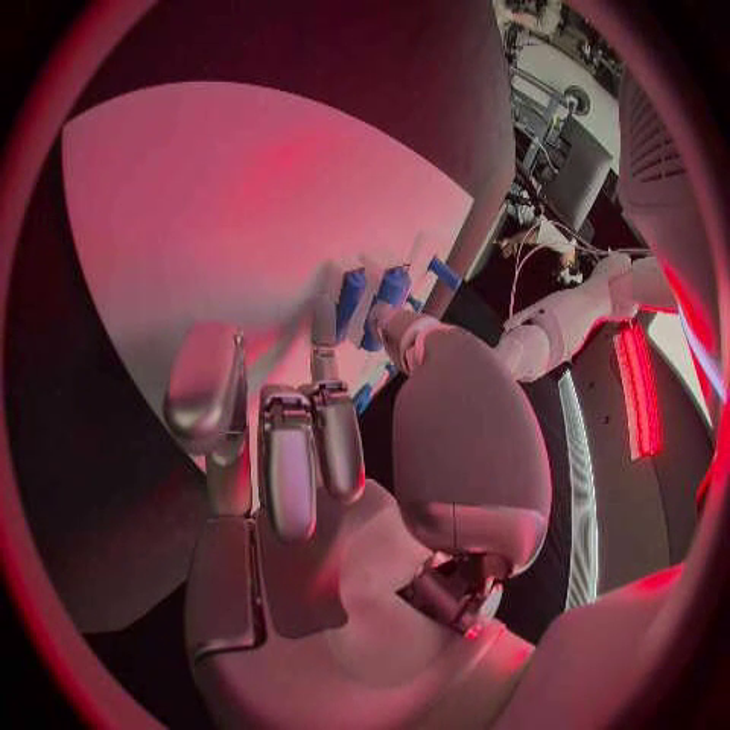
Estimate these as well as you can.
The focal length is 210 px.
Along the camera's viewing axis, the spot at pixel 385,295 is 145 mm out.
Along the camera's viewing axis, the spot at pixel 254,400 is 134 mm out.
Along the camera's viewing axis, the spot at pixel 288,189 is 72 mm out.
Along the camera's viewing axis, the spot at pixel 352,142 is 77 mm out.
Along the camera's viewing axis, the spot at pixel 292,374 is 155 mm out.
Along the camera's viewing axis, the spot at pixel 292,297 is 111 mm out.
